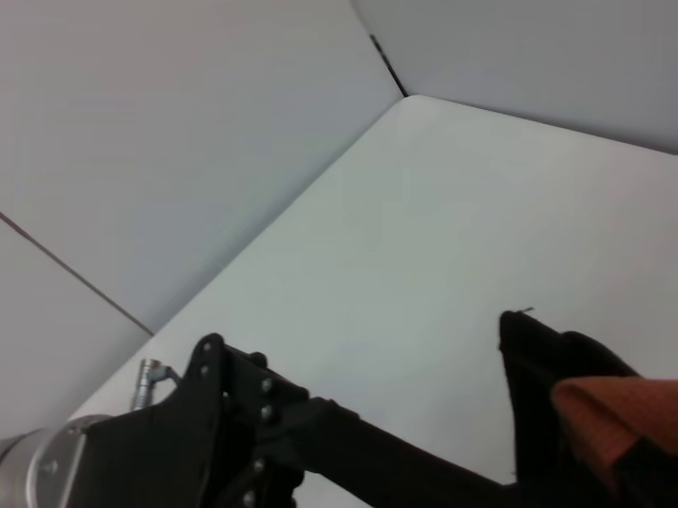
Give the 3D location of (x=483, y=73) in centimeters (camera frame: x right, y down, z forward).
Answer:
(13.6, -18.1, 63.9)

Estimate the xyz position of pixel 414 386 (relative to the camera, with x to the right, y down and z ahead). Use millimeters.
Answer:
(50, 97, 472)

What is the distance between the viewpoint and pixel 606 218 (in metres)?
0.483

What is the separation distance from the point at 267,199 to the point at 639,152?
0.400 m

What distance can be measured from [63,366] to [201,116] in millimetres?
303

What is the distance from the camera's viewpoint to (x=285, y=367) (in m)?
0.558

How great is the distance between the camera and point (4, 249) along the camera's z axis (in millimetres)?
617

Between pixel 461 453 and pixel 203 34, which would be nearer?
pixel 461 453

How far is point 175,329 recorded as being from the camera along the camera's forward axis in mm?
688

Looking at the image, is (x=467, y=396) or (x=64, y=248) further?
(x=64, y=248)

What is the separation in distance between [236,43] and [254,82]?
4.3 centimetres

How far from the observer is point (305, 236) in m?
0.675

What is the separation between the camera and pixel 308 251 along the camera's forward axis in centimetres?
65.4

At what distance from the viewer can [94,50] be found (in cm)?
59.9

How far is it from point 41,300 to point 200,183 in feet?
0.650

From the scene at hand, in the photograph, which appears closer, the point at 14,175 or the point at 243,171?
the point at 14,175

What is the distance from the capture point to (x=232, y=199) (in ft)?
2.371

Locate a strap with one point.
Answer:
[614, 414]
